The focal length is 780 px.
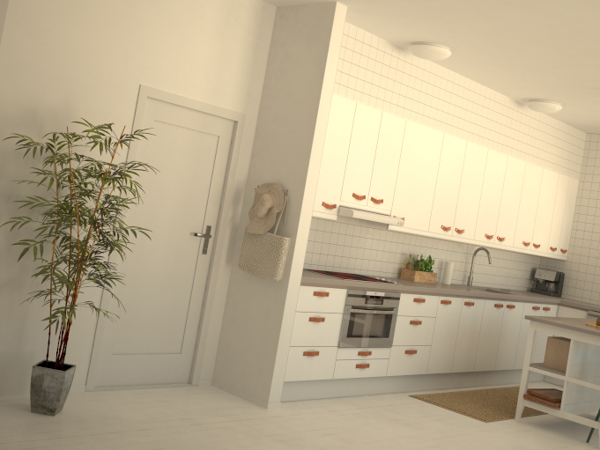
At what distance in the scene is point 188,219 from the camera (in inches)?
220

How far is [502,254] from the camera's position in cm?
884

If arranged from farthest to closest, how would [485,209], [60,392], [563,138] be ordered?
[563,138] > [485,209] > [60,392]

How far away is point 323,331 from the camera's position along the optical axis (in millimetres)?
5905

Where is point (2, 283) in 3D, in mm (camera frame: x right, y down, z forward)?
(-1751, 341, 4608)

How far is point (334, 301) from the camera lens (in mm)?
5947

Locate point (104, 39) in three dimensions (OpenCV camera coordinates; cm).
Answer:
(-123, -117, 486)

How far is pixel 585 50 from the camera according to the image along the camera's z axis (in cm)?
566

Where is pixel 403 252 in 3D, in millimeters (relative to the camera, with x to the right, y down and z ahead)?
(979, 257, 7459)

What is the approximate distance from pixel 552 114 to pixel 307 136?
397 cm

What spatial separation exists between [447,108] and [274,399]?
10.4 feet

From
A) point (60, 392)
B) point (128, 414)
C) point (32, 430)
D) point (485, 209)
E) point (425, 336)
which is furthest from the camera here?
point (485, 209)

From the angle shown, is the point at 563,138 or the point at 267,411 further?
the point at 563,138

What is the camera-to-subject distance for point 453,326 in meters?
7.21

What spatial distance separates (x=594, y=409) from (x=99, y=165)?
4.76 metres

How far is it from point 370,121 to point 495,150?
204 centimetres

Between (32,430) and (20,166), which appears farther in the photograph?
(20,166)

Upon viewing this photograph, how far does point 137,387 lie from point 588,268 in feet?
19.1

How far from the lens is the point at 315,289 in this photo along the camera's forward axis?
19.0 ft

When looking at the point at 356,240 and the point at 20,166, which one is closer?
the point at 20,166

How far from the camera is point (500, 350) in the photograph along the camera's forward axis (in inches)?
311

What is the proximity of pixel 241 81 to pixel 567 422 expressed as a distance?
4.03 m

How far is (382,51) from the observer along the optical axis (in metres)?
6.35
